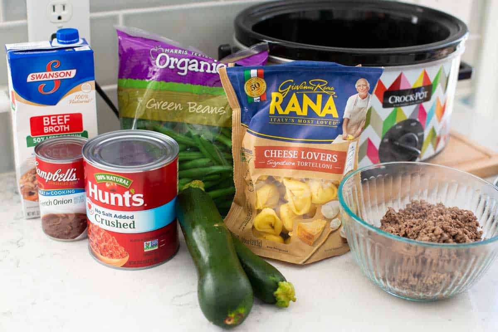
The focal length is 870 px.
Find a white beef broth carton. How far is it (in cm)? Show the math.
Position in the image: (49, 100)
Endpoints: (25, 217), (64, 29)
Apparent size = √((64 - 25)² + (217 - 29)²) = 192 px
Real size ≈ 21.2 cm
Depth = focal length · real size / apparent size = 870 · 21.2 / 192 = 96.1 cm
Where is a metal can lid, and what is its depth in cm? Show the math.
Position in the image: (130, 150)
Endpoints: (82, 152), (179, 149)
Apparent size = √((179 - 82)² + (152 - 149)²) = 97 px
Real size ≈ 10.4 cm
Depth = focal length · real size / apparent size = 870 · 10.4 / 97 = 93.3 cm
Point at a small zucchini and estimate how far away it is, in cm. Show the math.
Position in the image: (213, 258)
Endpoints: (189, 184), (235, 326)
Apparent size = √((235 - 189)² + (326 - 184)²) = 149 px
Real size ≈ 14.9 cm
Depth = focal length · real size / apparent size = 870 · 14.9 / 149 = 87.0 cm
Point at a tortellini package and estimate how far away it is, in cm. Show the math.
Position in the image: (294, 154)
Endpoints: (281, 259), (306, 61)
Apparent size = √((306 - 281)² + (259 - 61)²) = 200 px
Real size ≈ 21.9 cm
Depth = focal length · real size / apparent size = 870 · 21.9 / 200 = 95.3 cm
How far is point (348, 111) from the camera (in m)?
0.938
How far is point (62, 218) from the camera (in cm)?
97.9
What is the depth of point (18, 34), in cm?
106.5
